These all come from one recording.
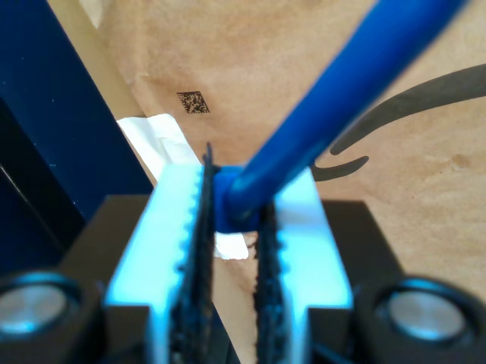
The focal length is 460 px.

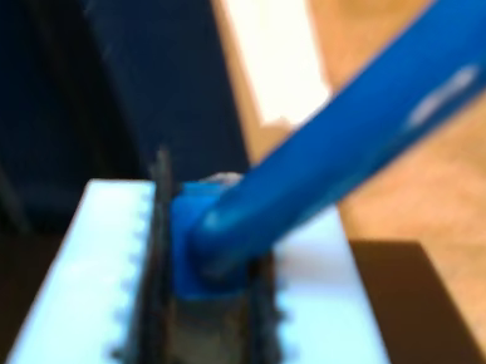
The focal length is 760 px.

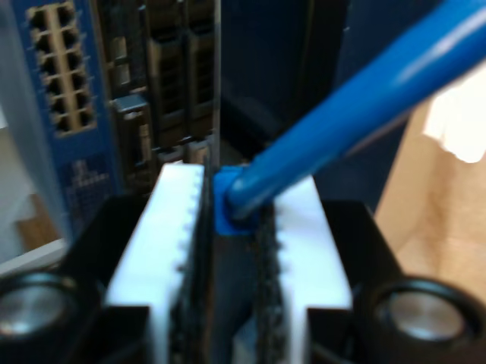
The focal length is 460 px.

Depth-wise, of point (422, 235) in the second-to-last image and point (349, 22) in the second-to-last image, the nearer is point (349, 22) in the second-to-last image.
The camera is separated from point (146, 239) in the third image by 3.1 in.
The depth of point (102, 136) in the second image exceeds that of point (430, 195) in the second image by 2.8 in.
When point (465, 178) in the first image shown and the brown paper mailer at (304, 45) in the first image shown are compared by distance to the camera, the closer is the brown paper mailer at (304, 45) in the first image shown.
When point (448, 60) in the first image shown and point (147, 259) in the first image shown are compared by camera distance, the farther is point (448, 60) in the first image shown.
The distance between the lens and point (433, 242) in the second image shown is 19.6 in.
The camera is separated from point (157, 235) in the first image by 3.2 in.
